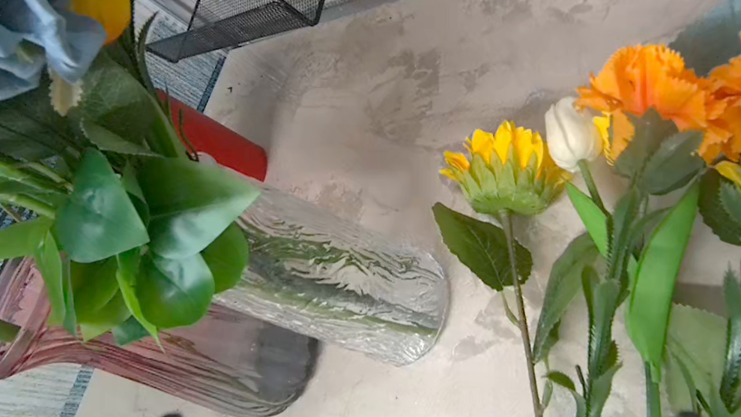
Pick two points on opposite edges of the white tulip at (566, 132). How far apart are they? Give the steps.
Real size: about 4.1 cm
Endpoints: (547, 110), (592, 160)
Apparent size = sqrt((592 - 547)^2 + (160 - 110)^2) = 67 px
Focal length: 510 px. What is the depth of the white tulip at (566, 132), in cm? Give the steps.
Distance from the camera = focal length * real size / apparent size = 510 * 4.1 / 67 = 31.2 cm
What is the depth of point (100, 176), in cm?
20.2
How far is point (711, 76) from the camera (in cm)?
23.2
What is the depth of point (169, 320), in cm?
22.4
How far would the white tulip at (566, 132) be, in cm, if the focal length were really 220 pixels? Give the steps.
Distance from the camera = focal length * real size / apparent size = 220 * 4.1 / 67 = 13.5 cm
